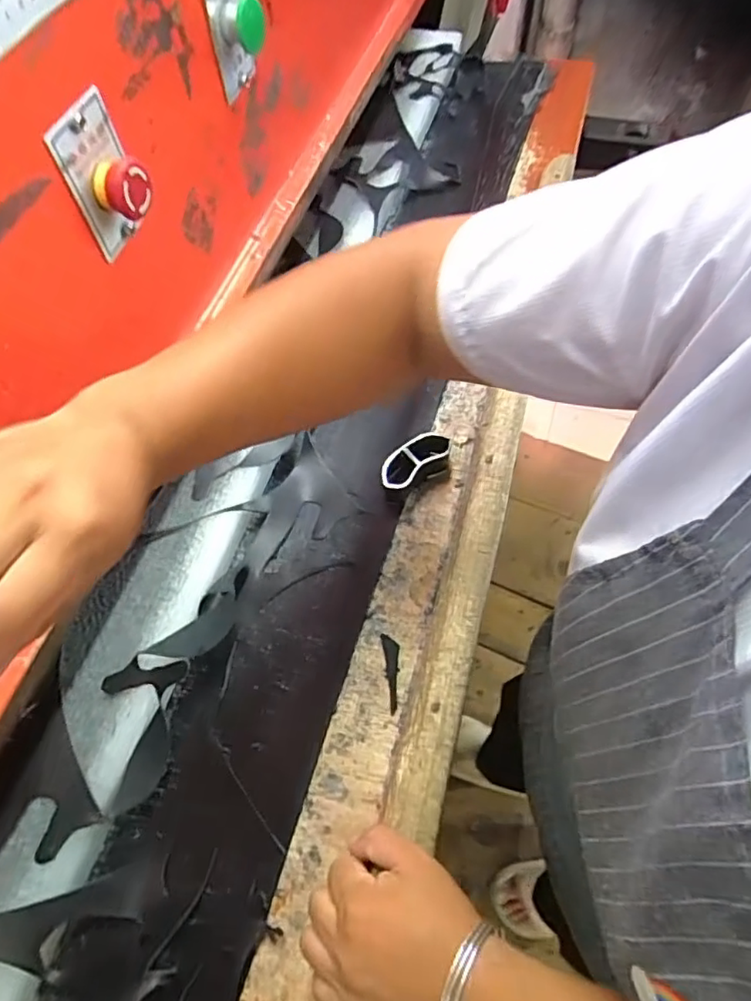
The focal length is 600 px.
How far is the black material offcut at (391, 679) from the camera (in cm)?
50.3
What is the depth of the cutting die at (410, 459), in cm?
58.6
